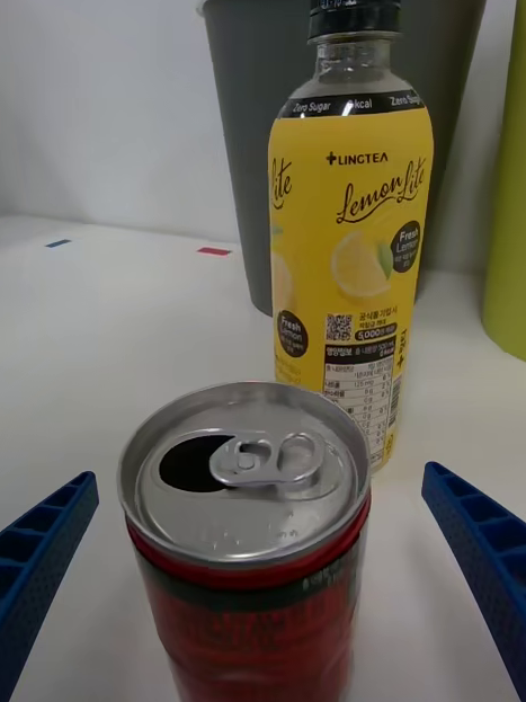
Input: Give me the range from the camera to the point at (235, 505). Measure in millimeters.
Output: ~83 millimeters
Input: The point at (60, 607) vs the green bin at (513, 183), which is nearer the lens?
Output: The point at (60, 607)
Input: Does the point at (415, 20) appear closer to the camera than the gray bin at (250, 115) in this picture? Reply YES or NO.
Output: YES
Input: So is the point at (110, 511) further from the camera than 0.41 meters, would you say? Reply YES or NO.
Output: NO
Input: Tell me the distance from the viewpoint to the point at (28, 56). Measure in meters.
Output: ~0.61 meters
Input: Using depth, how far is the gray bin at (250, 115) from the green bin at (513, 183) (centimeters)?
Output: ~18 centimeters
